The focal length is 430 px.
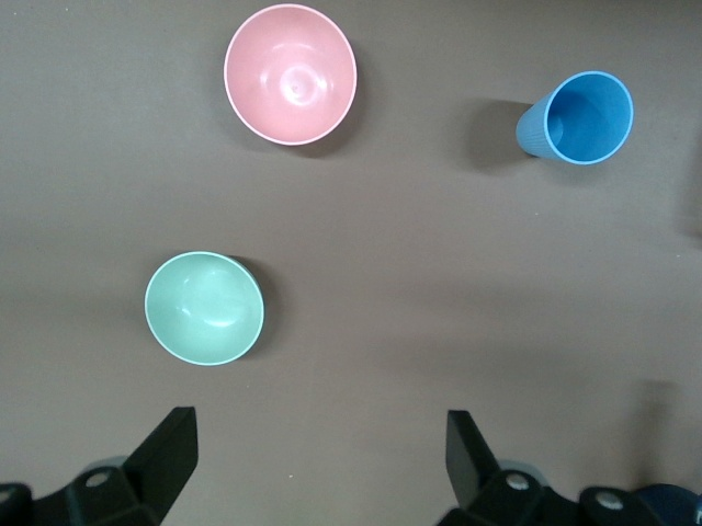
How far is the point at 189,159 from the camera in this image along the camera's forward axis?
1.643 ft

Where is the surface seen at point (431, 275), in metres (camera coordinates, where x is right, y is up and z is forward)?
(0.097, -0.013, 0.528)

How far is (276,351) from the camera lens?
54.7 centimetres

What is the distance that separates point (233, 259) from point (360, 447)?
0.304 m

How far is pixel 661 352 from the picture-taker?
0.548 meters

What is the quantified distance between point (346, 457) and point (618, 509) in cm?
53.3

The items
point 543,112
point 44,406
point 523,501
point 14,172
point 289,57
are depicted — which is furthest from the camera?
point 44,406

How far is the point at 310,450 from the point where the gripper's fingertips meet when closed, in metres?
0.456

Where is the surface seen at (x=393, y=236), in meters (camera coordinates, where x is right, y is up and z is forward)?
(0.048, 0.035, 0.518)

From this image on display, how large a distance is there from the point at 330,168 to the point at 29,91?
1.174 feet

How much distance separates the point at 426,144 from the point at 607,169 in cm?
22.0

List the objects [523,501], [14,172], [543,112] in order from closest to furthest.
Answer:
[523,501], [543,112], [14,172]

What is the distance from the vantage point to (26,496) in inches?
4.32

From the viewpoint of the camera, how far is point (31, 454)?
57.5 cm

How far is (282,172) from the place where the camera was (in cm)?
50.4

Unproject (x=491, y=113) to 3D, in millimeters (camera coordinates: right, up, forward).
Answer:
(161, 176, 491)

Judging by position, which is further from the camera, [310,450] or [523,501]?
[310,450]

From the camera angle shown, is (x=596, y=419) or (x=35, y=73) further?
(x=596, y=419)

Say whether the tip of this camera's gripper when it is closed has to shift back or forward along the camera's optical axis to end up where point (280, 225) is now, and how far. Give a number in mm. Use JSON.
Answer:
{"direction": "forward", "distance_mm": 352}

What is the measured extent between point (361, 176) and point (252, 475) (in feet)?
1.407

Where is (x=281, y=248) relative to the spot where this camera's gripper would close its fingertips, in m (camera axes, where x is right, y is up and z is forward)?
(-0.078, 0.080, 0.358)

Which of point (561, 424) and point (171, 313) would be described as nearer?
point (171, 313)

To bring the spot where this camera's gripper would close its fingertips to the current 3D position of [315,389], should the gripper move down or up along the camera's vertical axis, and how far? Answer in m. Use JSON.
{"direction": "down", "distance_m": 0.104}

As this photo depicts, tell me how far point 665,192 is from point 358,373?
0.439 metres

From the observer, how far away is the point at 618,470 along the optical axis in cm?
58.1

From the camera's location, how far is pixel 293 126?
0.476 meters

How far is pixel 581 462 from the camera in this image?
0.578m
